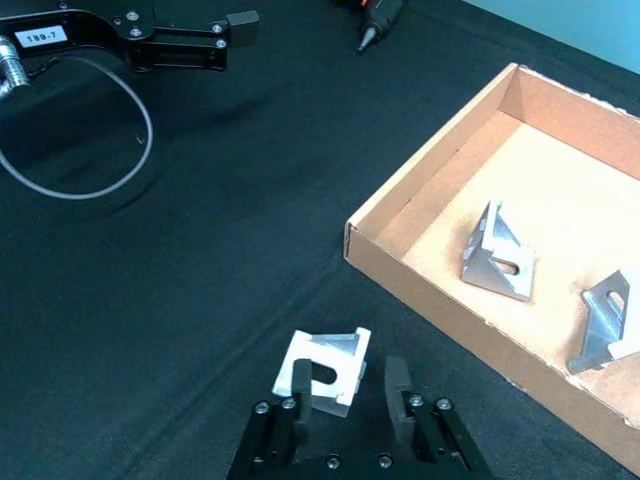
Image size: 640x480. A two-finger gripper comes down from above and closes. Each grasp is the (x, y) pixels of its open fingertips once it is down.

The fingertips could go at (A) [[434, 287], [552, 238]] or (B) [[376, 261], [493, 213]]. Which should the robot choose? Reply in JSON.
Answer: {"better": "A", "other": "slips"}

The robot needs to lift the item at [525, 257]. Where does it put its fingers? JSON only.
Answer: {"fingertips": [[480, 210], [503, 309]]}

